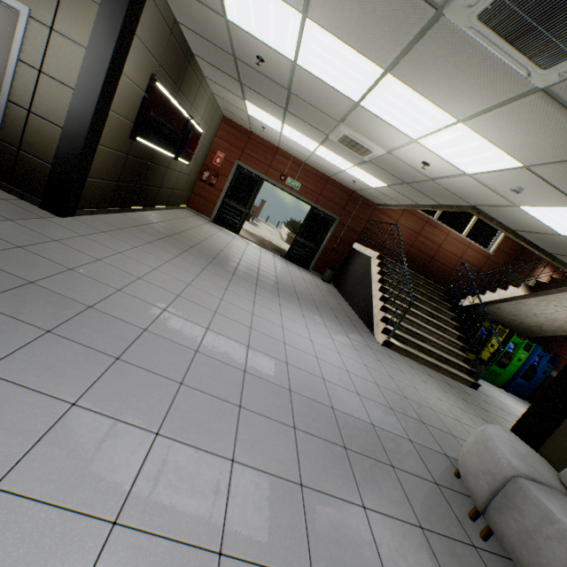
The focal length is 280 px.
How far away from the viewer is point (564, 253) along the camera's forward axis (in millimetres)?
5371

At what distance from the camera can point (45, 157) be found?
377cm

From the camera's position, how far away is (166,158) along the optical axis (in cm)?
652

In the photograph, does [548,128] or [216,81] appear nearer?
[548,128]

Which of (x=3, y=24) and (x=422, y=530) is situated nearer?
(x=422, y=530)

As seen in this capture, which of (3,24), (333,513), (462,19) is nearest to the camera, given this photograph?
(333,513)

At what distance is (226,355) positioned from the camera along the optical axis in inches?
112

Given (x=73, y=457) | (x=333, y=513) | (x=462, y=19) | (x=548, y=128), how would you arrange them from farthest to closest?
(x=548, y=128), (x=462, y=19), (x=333, y=513), (x=73, y=457)

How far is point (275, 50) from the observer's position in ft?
12.4

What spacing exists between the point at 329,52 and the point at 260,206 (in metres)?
30.7

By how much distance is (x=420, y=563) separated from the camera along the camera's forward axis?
179 cm

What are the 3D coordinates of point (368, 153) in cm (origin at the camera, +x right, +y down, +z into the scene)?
(165, -250, 547)

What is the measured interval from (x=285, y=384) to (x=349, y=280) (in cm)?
720

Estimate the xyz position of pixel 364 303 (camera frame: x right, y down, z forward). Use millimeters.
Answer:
(2269, 558, 7934)

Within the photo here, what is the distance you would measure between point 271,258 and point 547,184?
6945mm

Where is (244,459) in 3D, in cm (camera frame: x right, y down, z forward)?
(-26, 115, 186)

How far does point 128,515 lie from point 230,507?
20.4 inches

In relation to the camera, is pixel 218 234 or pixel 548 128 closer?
pixel 548 128

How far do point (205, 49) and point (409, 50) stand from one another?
3877 mm

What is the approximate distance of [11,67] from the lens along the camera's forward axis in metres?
3.44

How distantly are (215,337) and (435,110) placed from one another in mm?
3536

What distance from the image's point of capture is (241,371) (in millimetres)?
2734

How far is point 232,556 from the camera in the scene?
4.40 ft
